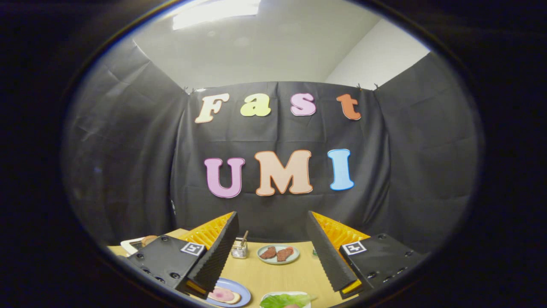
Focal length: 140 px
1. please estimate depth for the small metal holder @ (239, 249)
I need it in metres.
Looks like 0.508 metres.
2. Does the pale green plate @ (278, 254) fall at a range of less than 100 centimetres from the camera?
Yes.
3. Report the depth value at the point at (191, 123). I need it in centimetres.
I'd estimate 102.3 centimetres.
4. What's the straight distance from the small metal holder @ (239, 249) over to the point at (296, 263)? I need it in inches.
Best guess: 10.8 inches.
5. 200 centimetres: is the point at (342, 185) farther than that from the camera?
No.
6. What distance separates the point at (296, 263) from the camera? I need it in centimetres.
Close to 45.7 centimetres.
